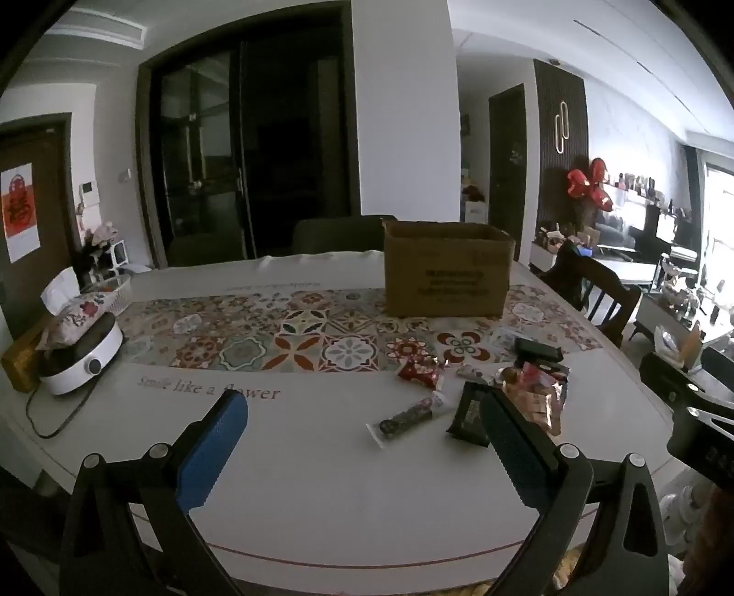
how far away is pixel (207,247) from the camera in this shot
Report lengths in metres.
0.920
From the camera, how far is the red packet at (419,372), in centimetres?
35.3
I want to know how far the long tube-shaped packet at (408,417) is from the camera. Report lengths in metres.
0.294
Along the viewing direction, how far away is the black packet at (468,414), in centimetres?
28.2
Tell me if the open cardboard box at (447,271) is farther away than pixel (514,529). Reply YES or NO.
YES.
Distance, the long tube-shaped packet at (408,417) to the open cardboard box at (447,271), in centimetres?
26.7
